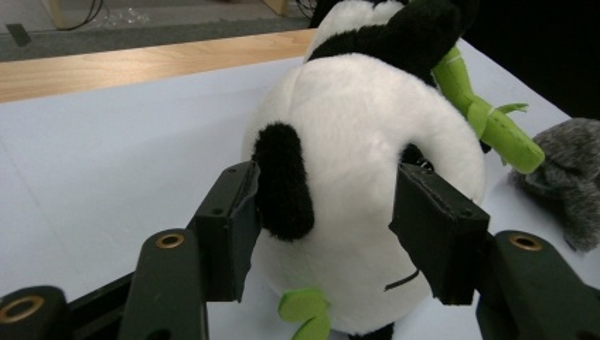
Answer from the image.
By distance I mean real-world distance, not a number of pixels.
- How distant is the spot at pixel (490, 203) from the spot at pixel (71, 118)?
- 14.2 inches
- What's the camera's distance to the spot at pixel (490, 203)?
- 11.6 inches
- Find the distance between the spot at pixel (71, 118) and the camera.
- 8.5 inches
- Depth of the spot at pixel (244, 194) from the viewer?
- 3.2 inches
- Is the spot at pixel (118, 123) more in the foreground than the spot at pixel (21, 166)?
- no
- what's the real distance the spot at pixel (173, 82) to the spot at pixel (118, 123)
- 2.6 inches
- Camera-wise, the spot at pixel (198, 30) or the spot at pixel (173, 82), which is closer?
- the spot at pixel (173, 82)
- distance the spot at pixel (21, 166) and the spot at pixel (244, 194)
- 7.3 inches
